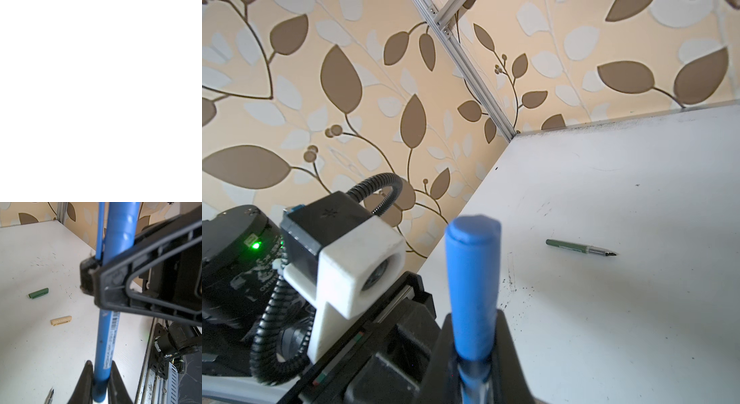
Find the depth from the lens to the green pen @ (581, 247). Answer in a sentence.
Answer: The camera's distance to the green pen @ (581, 247) comes out to 15.3 in.
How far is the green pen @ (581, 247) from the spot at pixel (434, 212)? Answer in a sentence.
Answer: The segment joining the green pen @ (581, 247) and the spot at pixel (434, 212) has a length of 19.9 in.
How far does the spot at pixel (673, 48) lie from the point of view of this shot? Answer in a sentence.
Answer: The estimated depth of the spot at pixel (673, 48) from the camera is 15.6 in.
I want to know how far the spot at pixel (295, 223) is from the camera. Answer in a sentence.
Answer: The camera is separated from the spot at pixel (295, 223) by 3.4 in.
